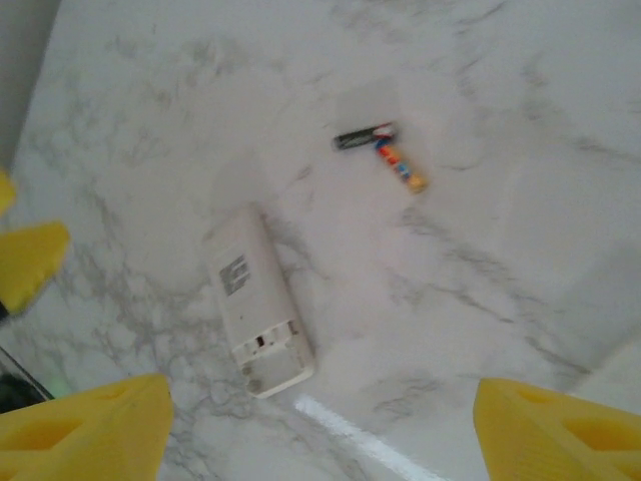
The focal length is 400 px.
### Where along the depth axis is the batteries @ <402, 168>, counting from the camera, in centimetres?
~23.7 cm.

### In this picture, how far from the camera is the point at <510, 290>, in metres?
~0.207 m.

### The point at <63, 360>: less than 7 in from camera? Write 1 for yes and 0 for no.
0

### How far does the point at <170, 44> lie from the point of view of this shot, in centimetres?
~38.5 cm.

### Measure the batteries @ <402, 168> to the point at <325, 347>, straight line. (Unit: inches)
~4.8 in.

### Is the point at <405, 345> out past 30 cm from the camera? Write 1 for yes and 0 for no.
0

